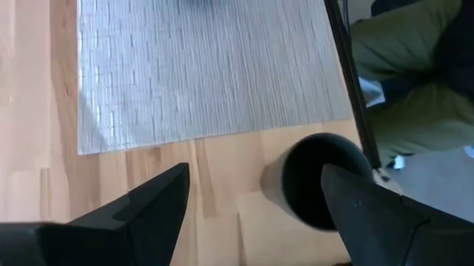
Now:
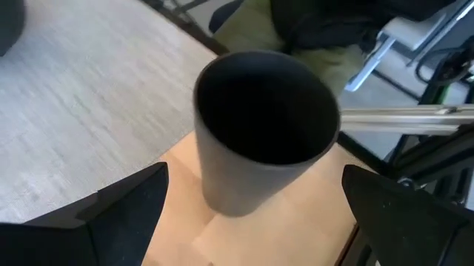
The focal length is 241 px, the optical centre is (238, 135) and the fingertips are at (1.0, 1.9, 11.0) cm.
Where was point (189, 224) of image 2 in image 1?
[242, 184]
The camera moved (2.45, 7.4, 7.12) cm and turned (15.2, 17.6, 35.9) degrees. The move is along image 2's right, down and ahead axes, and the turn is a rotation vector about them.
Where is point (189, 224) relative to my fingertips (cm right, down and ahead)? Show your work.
Match in image 1: (242, 184)
Lens distortion: small
With the camera's turn undone = (242, 184) rotated by (-15.2, -17.6, -35.9) degrees = (221, 265)
Parallax in y = 265 − 224 = 41 px
Pixels from centre = 265 − 135 = 130 px
Depth = (focal length × move down − pixels from centre × move ahead) / parallax = (241 × 7.4 − 130 × 7.12) / 41 = (1783.4 − 925.6) / 41 = 857.8 / 41 = 20.9 cm
Right of the camera = (x − centre x) × depth / focal length = (189 − 238) × 20.9 / 241 = -4.2 cm
Down from the camera = (y − centre y) × depth / focal length = (224 − 135) × 20.9 / 241 = 7.7 cm
Offset = (right, down, depth) − fingertips = (-4.2, 7.7, 20.9) − (1.0, 1.9, 11.0) = (-5.2, 5.8, 9.9) cm
Would closing now pinch that exact spot? no
